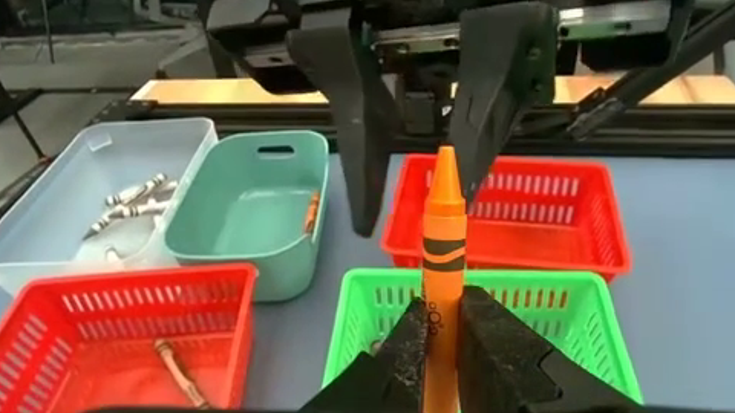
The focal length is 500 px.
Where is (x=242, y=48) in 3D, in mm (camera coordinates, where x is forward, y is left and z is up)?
(220, 54, 69)

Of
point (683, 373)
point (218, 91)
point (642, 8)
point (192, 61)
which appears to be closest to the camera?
point (642, 8)

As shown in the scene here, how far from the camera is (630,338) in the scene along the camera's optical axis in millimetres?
311

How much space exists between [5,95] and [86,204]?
257.0 centimetres

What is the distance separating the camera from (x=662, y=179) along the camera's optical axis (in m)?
0.427

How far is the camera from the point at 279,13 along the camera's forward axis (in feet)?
0.656

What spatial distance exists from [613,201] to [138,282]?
319 mm

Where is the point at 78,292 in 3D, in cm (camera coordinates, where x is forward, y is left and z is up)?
(32.3, 18.9, -5.7)

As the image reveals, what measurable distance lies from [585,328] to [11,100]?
2.997 metres

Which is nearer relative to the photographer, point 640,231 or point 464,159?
point 464,159

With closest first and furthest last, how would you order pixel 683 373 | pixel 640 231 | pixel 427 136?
pixel 683 373 < pixel 640 231 < pixel 427 136

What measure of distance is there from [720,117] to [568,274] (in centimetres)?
31.9

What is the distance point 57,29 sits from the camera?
10.811 ft

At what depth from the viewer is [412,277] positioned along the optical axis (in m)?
0.299

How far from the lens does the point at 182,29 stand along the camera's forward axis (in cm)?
310.9

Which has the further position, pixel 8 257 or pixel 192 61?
pixel 192 61

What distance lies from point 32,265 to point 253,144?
19.4 cm

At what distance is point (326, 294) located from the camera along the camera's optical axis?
36.4 cm

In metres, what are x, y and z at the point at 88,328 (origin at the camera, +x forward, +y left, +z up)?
(0.338, 0.192, -0.084)

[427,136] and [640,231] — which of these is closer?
[640,231]

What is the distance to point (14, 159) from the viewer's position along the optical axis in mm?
2114

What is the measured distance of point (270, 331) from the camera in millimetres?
343

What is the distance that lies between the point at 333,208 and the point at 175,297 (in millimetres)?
160
